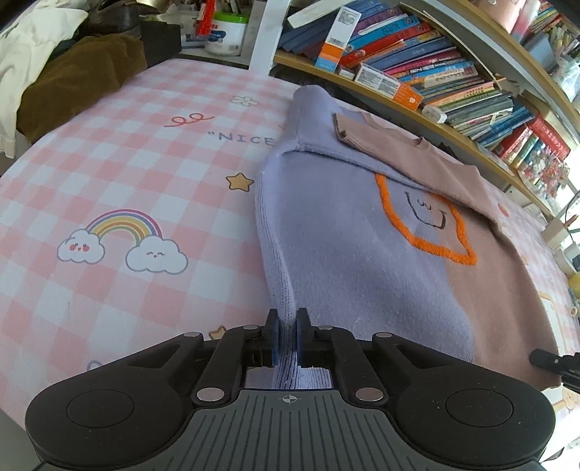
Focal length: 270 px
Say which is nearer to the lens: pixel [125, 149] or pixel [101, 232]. Pixel [101, 232]
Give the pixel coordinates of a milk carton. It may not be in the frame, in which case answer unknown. unknown
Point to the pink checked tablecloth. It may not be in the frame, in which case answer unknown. [108, 174]
